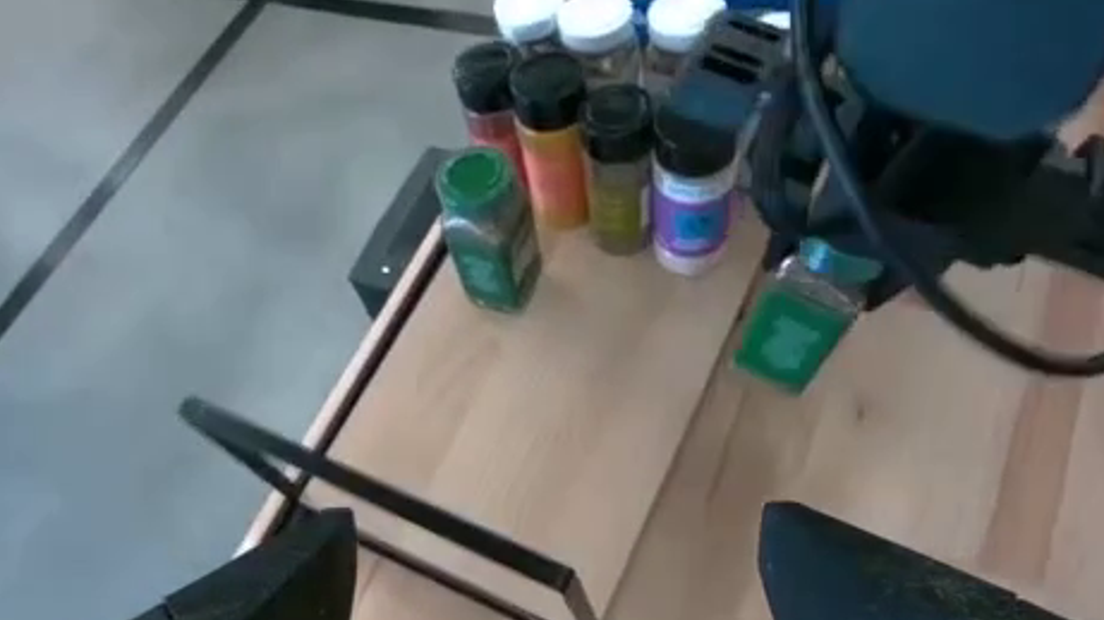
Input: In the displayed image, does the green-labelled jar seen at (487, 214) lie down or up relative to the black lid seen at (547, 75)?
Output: down
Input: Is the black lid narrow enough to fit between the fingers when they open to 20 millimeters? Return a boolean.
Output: false
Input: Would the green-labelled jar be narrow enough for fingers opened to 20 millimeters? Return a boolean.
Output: false
